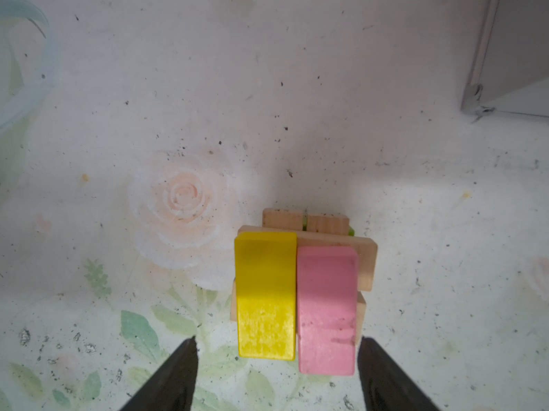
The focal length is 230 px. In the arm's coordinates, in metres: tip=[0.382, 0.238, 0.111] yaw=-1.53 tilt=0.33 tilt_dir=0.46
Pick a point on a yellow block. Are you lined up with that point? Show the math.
Yellow block: pixel (265, 252)
Going straight down, the gripper lands at: (281, 320)
Gap right in the image: about -0.008 m
Gap up in the image: about 0.032 m
Image right, in the arm's axes = (cos(yaw), sin(yaw)) = (cos(-1.53), sin(-1.53)) = (0.041, -0.999)
Image up, in the arm's axes = (-sin(yaw), cos(yaw)) = (0.999, 0.041)
Move = gap right * image right + gap up * image up = -0.008 * (0.041, -0.999) + 0.032 * (0.999, 0.041) = (0.032, 0.009) m
Goal = tip + move = (0.382, 0.238) + (0.032, 0.009) = (0.414, 0.247) m
Length of the move = sqrt(0.032^2 + 0.009^2) = 0.033 m
Lined up (within 0.02 m)? 0.033 >= 0.02, so no
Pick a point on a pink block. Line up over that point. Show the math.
Pink block: pixel (327, 265)
Going straight down, the gripper lands at: (281, 320)
Gap right in the image: about 0.021 m
Gap up in the image: about 0.027 m
Image right, in the arm's axes = (cos(yaw), sin(yaw)) = (cos(-1.53), sin(-1.53)) = (0.041, -0.999)
Image up, in the arm's axes = (-sin(yaw), cos(yaw)) = (0.999, 0.041)
Move = gap right * image right + gap up * image up = 0.021 * (0.041, -0.999) + 0.027 * (0.999, 0.041) = (0.028, -0.020) m
Goal = tip + move = (0.382, 0.238) + (0.028, -0.020) = (0.410, 0.218) m
Length of the move = sqrt(0.028^2 + (-0.020)^2) = 0.034 m
Lined up before the move (within 0.02 m)? 0.034 >= 0.02, so no
